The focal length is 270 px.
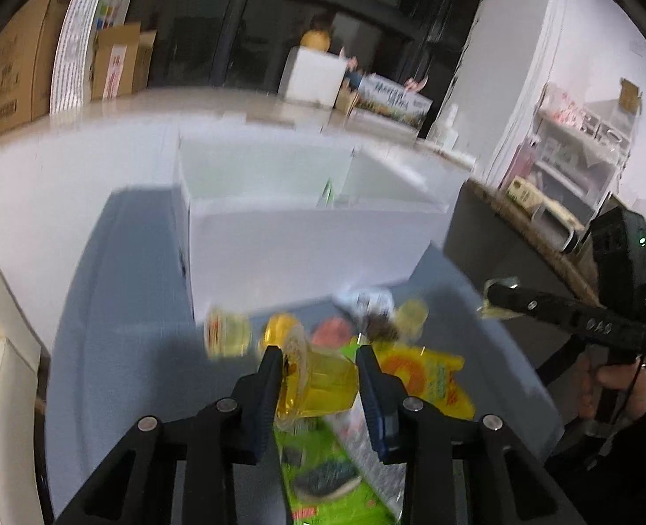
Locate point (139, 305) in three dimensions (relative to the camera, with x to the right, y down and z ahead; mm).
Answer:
(-177, 39, 216)

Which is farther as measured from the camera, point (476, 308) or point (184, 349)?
point (476, 308)

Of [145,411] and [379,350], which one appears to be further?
[379,350]

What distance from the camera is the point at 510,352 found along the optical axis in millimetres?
317

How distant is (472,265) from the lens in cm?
104.8

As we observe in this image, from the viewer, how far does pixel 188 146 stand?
293 millimetres

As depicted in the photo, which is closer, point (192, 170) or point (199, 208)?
point (199, 208)

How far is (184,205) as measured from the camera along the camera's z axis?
170 millimetres

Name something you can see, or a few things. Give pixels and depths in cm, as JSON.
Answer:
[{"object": "orange jelly cup", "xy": [321, 383], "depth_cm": 10.7}, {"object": "white open box", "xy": [307, 247], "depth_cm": 22.7}, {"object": "dark cabinet", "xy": [501, 251], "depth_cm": 106.0}, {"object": "yellow packet", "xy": [426, 383], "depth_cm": 22.0}]

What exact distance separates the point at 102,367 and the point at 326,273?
0.229 metres

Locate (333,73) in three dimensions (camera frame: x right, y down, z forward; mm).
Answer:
(33, -586, 690)

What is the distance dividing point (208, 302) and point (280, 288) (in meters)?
0.067

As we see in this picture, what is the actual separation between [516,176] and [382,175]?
638 mm

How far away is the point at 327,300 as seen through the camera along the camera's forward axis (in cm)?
29.7

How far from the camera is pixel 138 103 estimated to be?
1.275 feet

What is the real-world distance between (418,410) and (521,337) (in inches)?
52.43

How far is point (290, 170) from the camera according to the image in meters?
0.394

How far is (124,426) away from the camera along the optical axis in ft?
0.429
